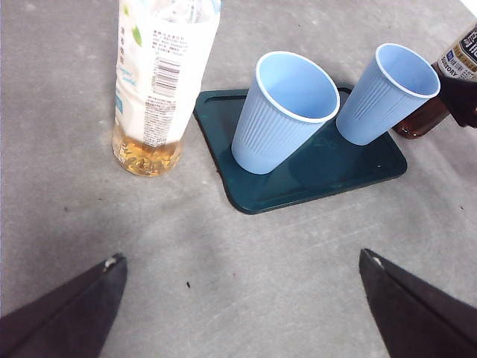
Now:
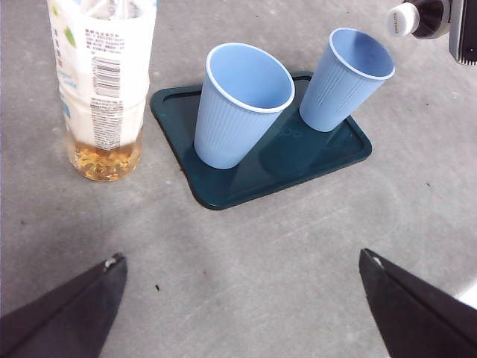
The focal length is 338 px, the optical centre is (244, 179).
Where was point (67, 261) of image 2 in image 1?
[105, 250]
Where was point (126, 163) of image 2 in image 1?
[168, 161]
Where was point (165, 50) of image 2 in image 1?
hidden
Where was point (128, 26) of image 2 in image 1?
[194, 30]
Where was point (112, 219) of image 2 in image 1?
[149, 214]
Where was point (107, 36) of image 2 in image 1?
[173, 38]
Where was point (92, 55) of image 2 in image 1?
[155, 55]
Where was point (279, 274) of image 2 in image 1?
[307, 284]
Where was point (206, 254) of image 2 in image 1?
[237, 257]
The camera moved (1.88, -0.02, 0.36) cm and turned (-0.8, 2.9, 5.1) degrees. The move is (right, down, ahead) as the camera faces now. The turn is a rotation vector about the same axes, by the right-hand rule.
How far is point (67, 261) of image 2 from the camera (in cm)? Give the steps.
Match in image 1: (105, 250)
Lens distortion: small
With the camera's turn undone = (105, 250) rotated by (0.8, -2.9, -5.1) degrees = (92, 260)
Parallax in x = 92 - 67 = 25 px
Pixels from centre = 92 - 244 = -152 px
Depth = (focal length · move right - pixels from centre · move ahead) / parallax = (338 · 1.88 - (-152) · 0.36) / 25 = (635.44 - (-54.72)) / 25 = 690.16 / 25 = 27.6 cm
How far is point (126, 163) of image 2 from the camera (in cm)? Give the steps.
Match in image 1: (168, 161)
Lens distortion: small
With the camera's turn undone = (168, 161) rotated by (0.8, -2.9, -5.1) degrees = (148, 164)
Parallax in x = 148 - 126 = 22 px
Pixels from centre = 148 - 244 = -96 px
Depth = (focal length · move right - pixels from centre · move ahead) / parallax = (338 · 1.88 - (-96) · 0.36) / 22 = (635.44 - (-34.56)) / 22 = 670 / 22 = 30.5 cm
